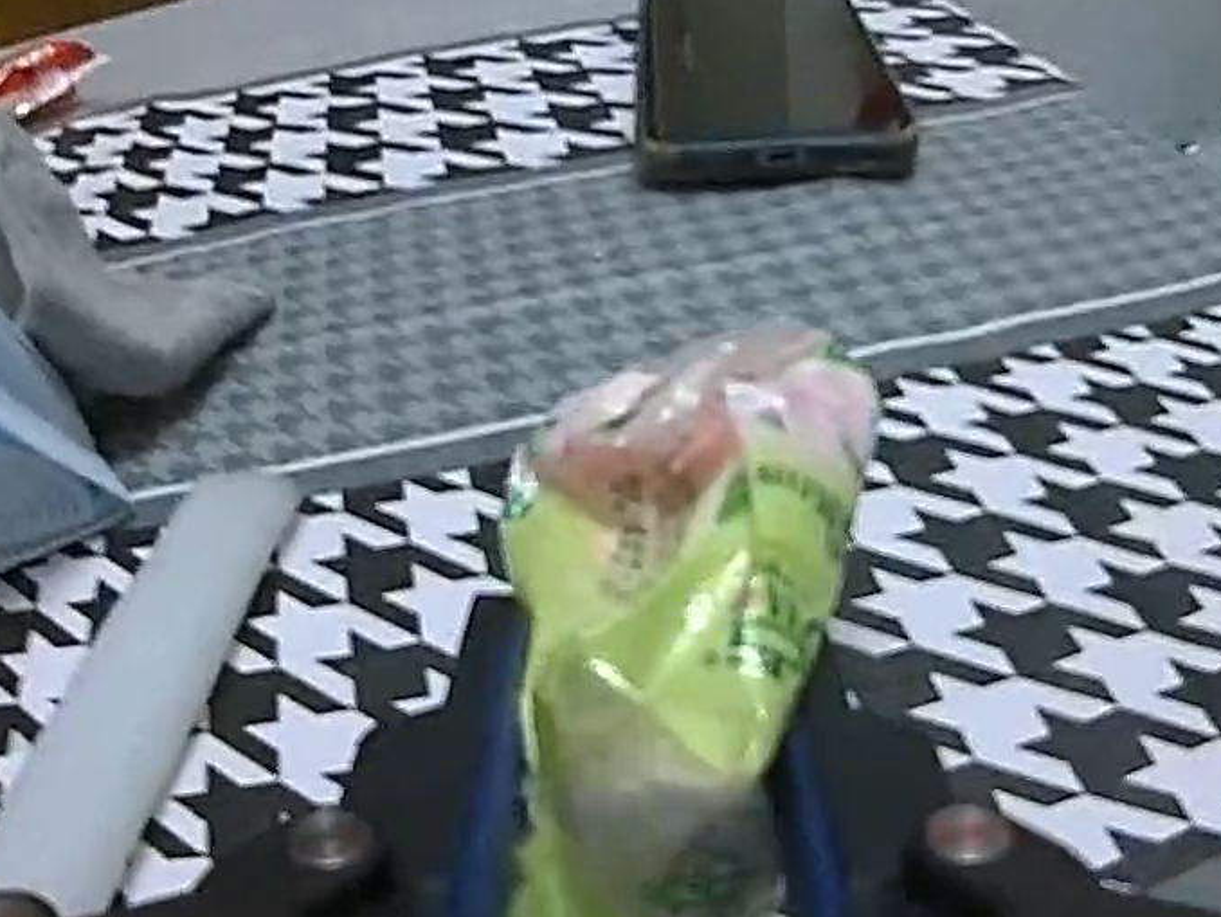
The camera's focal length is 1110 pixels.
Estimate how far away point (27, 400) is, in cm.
18.3
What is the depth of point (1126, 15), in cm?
146.8
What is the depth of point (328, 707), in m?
0.160
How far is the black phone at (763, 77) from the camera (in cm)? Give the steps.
True size ≈ 7.7 cm
Edge pixels: (635, 84), (889, 72)
Size in the image = √((889 - 635)² + (84 - 72)²) = 254 px
Depth = focal length · true size / size in the image = 1110 · 7.7 / 254 = 33.6 cm
